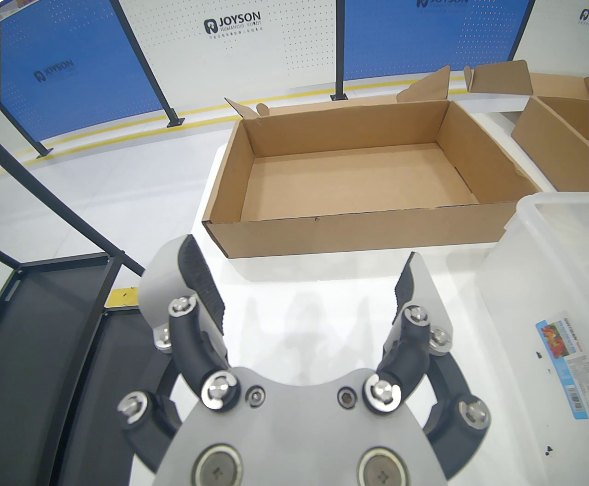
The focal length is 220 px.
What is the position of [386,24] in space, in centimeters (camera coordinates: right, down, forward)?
(70.1, -155.8, 145.6)

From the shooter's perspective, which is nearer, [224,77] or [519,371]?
[519,371]

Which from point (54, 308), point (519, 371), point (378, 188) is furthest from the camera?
point (54, 308)

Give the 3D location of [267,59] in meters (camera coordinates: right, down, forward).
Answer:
(-0.168, -1.433, 1.666)

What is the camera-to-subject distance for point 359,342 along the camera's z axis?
0.651 feet

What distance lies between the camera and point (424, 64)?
1.742 m

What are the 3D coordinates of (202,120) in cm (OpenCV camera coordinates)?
(-72.2, -102.1, 181.0)

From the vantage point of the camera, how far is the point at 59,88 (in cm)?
145.9

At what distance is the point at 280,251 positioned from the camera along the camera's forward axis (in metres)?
0.251

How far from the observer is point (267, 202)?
1.017 ft

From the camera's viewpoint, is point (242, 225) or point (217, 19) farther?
point (217, 19)

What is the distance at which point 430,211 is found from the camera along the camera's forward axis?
19.8 cm

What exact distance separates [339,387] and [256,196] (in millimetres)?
286

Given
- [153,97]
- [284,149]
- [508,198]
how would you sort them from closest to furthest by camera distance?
[508,198] → [284,149] → [153,97]

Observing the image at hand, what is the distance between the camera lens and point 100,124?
1.750 metres

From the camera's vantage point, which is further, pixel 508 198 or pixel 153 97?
pixel 153 97

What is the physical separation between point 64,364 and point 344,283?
0.593m

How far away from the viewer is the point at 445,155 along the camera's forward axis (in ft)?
1.081

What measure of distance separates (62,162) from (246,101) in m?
1.603

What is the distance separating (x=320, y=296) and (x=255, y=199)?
0.543 feet

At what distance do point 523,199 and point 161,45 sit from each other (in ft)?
6.906

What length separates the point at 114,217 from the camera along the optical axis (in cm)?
120.8

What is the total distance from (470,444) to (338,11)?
6.924ft
